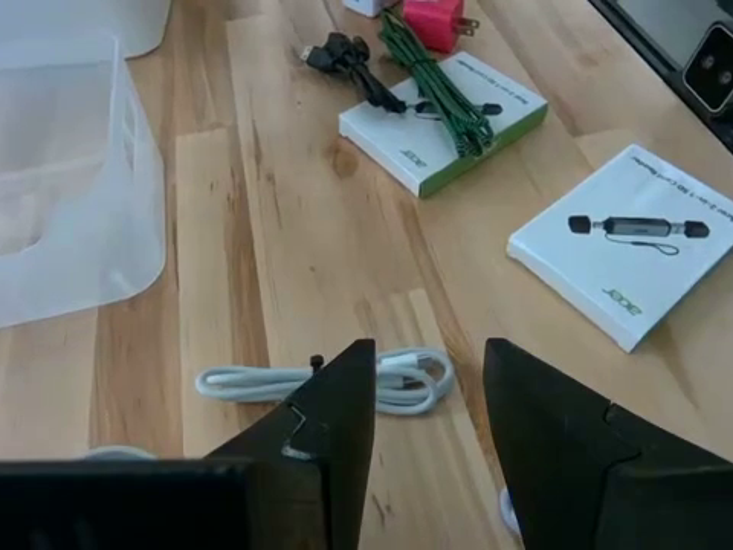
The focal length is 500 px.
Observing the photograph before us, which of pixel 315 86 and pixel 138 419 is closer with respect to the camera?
pixel 138 419

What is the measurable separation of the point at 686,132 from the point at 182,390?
14.09 inches

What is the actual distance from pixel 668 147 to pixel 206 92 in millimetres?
337

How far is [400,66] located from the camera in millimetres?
387

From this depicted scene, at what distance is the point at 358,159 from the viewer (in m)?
0.334

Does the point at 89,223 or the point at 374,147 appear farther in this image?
the point at 374,147

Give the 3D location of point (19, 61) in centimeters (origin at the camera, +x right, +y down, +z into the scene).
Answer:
(-27.7, -17.0, 40.9)

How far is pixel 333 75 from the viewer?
388 mm

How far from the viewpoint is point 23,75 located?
416 millimetres

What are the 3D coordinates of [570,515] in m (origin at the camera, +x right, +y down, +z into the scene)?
(0.029, 0.034, 0.068)

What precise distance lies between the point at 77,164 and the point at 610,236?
13.65 inches

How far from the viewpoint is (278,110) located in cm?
36.9

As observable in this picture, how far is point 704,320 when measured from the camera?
0.248 meters

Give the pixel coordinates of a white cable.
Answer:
(266, 384)

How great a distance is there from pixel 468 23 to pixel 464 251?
0.713 ft

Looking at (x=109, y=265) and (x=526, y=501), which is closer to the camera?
(x=526, y=501)

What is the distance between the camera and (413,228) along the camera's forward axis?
0.296 m

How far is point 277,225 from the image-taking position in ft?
1.001
